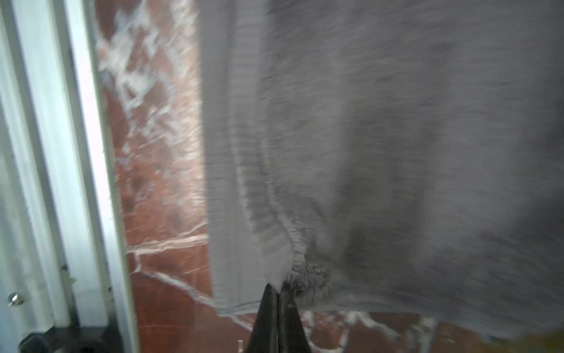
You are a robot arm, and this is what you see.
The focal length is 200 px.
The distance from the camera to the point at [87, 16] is 11.7 centimetres.
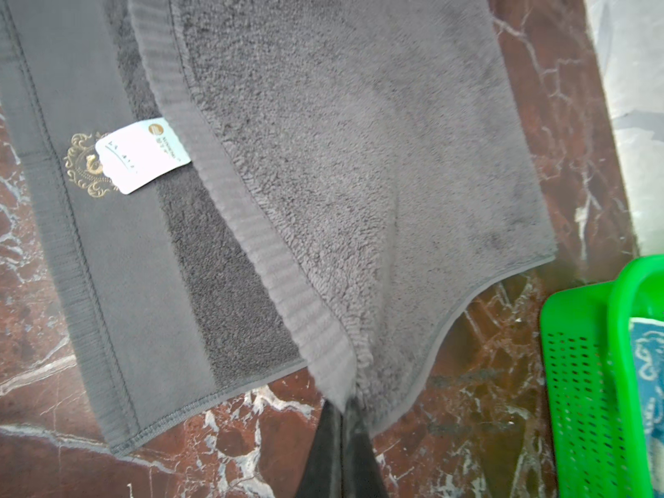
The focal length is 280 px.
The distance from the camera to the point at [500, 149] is 31.2 centimetres.
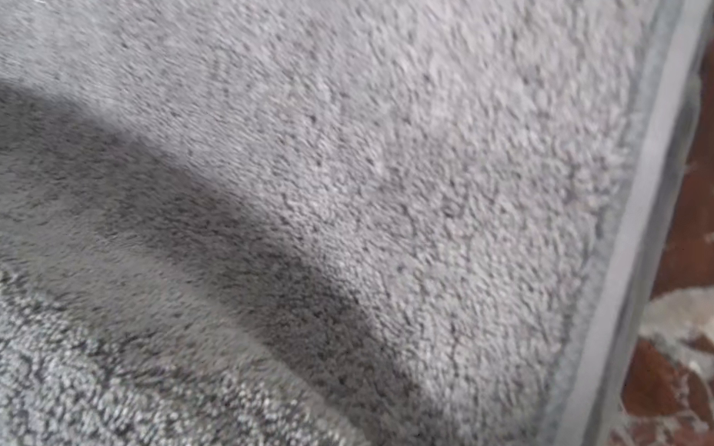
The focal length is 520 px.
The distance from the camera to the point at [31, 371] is 13.9 centimetres.
